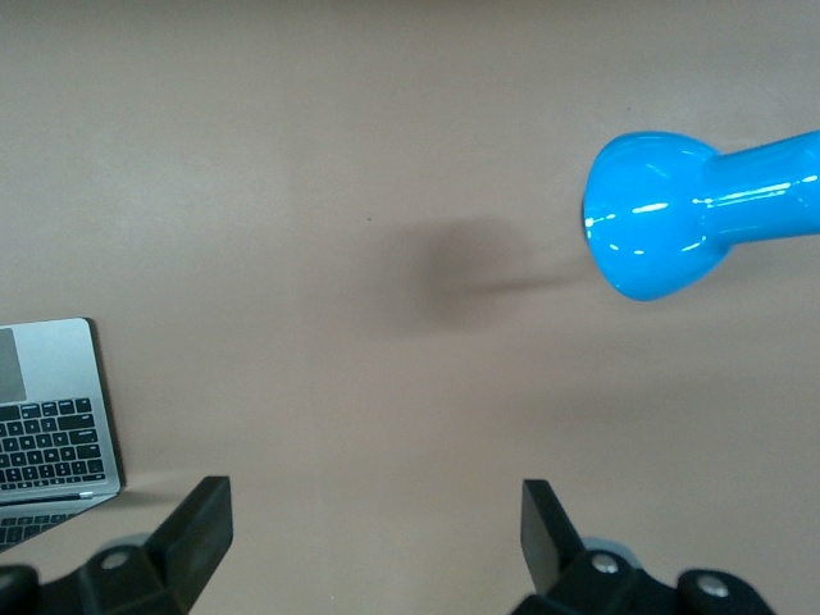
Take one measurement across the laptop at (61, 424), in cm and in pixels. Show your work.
True size ≈ 24.1 cm
Edge pixels: (61, 320), (61, 522)
Size in pixels = 522 − 320 = 202 px
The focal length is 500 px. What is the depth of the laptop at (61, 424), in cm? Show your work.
Depth = focal length × true size / size in pixels = 500 × 24.1 / 202 = 59.7 cm
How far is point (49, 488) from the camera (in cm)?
57.6
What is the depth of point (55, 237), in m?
0.548
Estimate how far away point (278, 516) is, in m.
0.595
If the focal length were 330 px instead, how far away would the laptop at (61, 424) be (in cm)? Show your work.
Depth = focal length × true size / size in pixels = 330 × 24.1 / 202 = 39.4 cm
